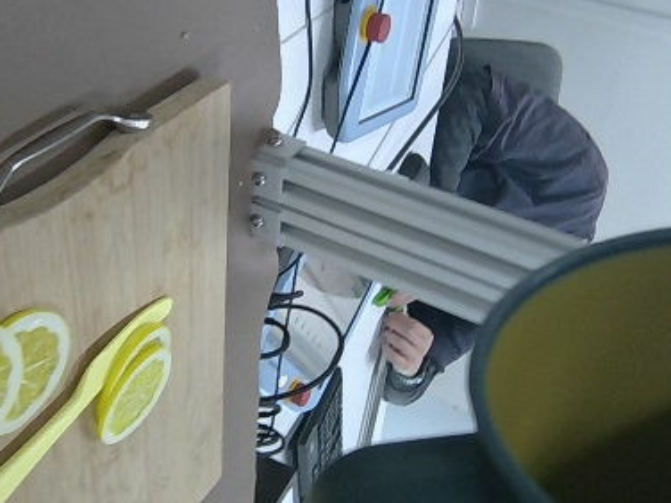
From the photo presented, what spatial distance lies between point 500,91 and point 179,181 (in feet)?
3.512

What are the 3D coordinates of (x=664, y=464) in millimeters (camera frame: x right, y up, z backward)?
(58, -38, -149)

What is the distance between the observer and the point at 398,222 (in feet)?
1.619

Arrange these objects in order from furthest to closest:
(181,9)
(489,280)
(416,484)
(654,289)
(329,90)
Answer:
(329,90) → (489,280) → (181,9) → (654,289) → (416,484)

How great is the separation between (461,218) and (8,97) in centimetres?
25.7

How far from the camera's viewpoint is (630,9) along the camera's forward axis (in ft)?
7.507

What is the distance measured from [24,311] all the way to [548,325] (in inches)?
10.49

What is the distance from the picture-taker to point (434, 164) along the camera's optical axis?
1359 millimetres

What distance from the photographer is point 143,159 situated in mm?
385

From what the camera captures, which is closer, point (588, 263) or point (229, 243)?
point (588, 263)

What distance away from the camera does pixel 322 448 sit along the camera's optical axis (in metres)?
1.230

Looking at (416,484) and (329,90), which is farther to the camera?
(329,90)

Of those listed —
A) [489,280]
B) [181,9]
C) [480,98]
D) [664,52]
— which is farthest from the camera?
[664,52]

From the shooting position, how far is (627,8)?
7.522 feet

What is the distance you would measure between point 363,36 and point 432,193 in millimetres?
361

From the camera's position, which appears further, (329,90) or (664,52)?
(664,52)

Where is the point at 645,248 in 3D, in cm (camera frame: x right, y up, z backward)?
(4.8, 0.0, -13.2)

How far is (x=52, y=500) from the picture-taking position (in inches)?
16.39

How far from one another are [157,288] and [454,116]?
995 mm

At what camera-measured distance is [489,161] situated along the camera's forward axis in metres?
1.442

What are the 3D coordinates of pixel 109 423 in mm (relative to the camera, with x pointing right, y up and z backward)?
(-116, -89, -423)

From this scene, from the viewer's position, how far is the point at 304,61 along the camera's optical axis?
78.6 cm

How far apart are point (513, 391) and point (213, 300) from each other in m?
0.387
